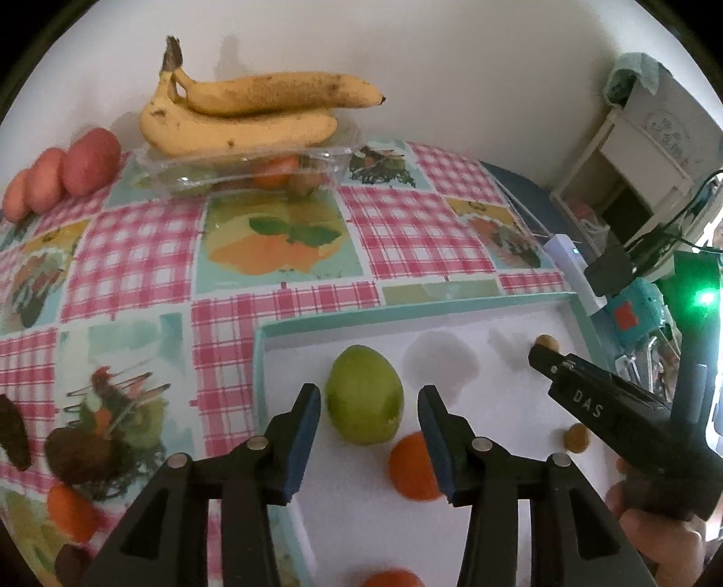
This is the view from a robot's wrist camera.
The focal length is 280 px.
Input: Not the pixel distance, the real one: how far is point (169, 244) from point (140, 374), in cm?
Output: Roughly 9.6 centimetres.
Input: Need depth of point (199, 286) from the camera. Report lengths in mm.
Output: Roughly 152 millimetres.
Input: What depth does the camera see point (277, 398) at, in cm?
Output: Roughly 13.8 centimetres.
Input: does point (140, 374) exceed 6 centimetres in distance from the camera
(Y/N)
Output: Y.
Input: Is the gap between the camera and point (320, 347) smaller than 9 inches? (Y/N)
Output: Y.
